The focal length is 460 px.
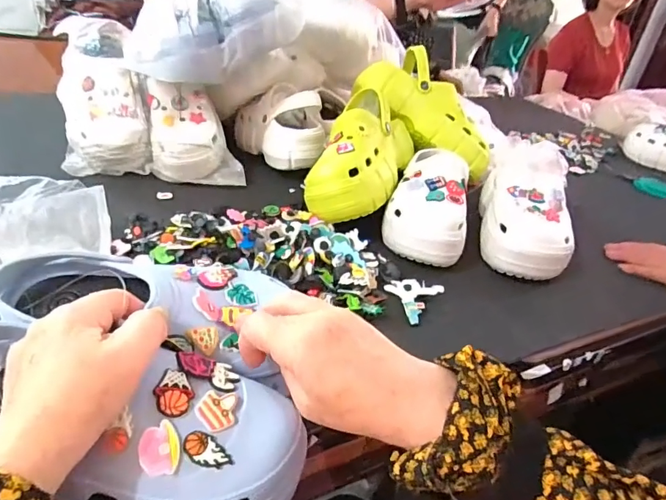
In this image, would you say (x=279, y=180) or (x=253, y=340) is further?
(x=279, y=180)

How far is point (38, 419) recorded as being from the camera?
0.736ft

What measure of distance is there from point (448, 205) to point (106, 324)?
0.443 metres

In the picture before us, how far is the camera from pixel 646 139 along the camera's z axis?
1.166m

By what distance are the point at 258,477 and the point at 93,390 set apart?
107mm

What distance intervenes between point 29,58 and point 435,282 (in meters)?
1.611

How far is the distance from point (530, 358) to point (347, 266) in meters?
0.226

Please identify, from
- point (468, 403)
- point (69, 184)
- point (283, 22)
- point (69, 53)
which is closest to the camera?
point (468, 403)

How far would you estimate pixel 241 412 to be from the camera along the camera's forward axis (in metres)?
0.292

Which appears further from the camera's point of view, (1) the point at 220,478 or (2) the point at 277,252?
(2) the point at 277,252

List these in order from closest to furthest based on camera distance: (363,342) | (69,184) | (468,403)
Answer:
(468,403)
(363,342)
(69,184)

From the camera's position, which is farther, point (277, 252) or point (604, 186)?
point (604, 186)

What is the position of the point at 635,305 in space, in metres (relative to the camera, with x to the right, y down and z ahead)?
(0.435, 0.080, 0.664)

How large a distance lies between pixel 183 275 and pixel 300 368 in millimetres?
143

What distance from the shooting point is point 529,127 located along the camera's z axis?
1523 millimetres

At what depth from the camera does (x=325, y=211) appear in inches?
23.93

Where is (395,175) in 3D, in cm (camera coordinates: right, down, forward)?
(9.1, -10.9, 67.4)

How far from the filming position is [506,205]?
61.9 centimetres

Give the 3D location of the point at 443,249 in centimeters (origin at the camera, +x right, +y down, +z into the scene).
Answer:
(13.8, -0.1, 57.7)

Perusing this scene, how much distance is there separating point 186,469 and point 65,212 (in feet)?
1.385

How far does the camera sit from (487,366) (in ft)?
0.916

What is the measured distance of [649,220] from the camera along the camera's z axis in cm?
100.6

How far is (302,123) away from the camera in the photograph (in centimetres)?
81.9
